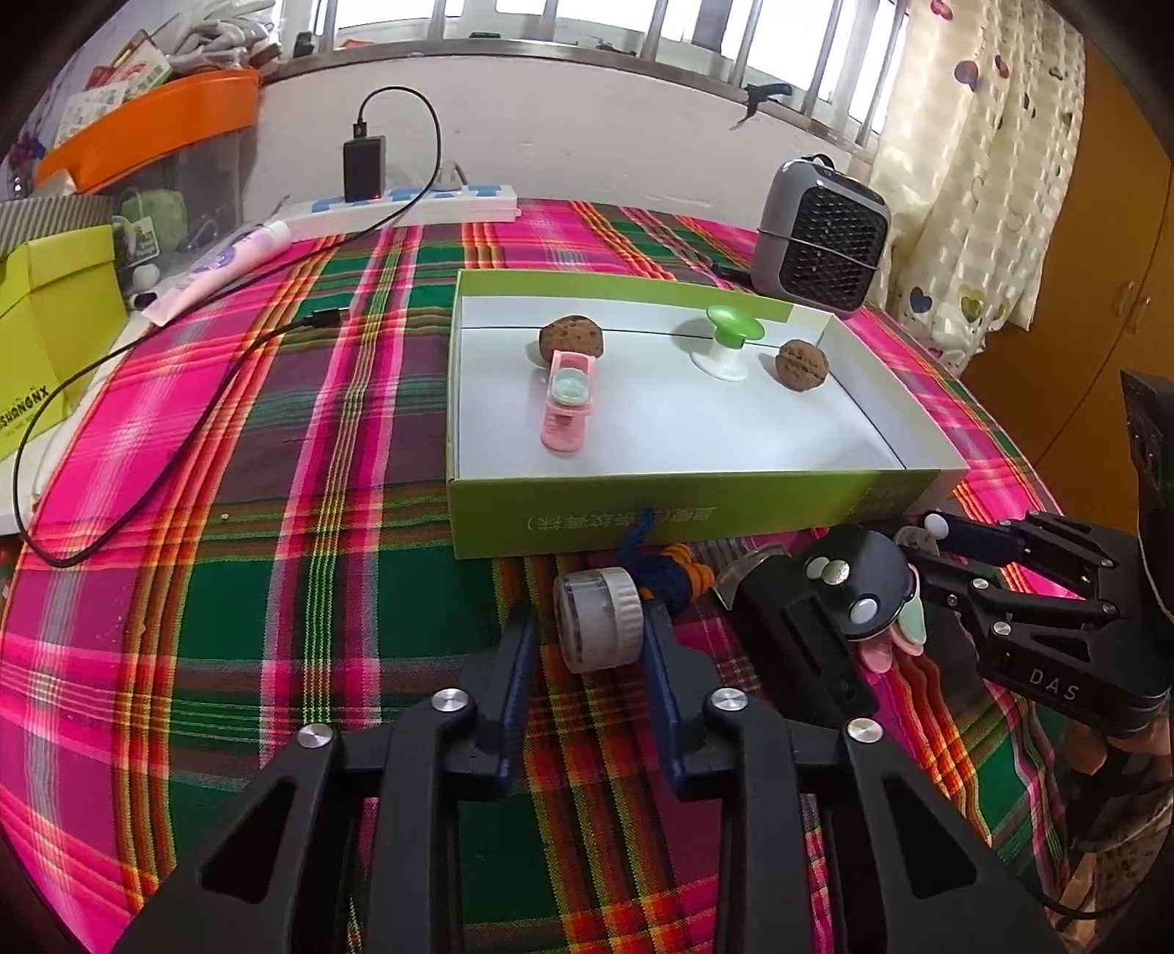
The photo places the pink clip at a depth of 17.1cm.
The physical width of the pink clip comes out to 1.7cm.
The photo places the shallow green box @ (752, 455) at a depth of 19.5cm.
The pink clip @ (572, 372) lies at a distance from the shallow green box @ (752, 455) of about 8.9cm.
